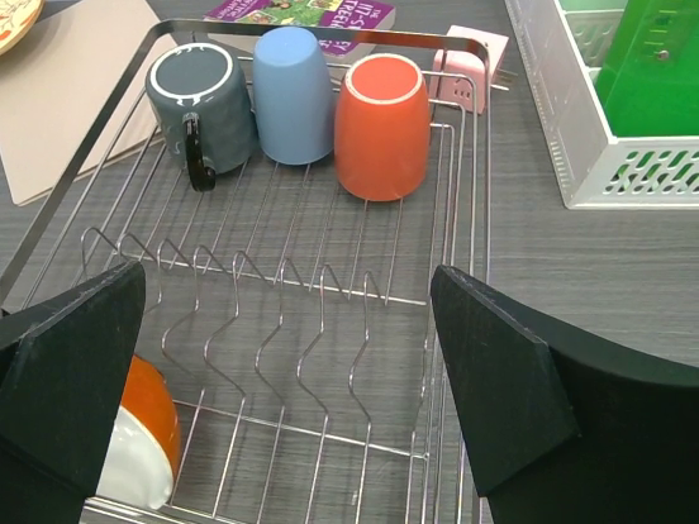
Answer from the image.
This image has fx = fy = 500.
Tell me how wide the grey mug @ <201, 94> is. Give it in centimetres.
Approx. 8.0 cm
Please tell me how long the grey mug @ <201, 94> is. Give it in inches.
Approx. 4.6 in
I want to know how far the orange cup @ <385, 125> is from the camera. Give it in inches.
Approx. 14.5 in
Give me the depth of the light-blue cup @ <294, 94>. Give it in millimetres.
Approx. 406 mm
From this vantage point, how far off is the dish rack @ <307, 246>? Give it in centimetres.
Approx. 44.6 cm
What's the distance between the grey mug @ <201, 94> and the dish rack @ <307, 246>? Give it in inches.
Approx. 6.2 in
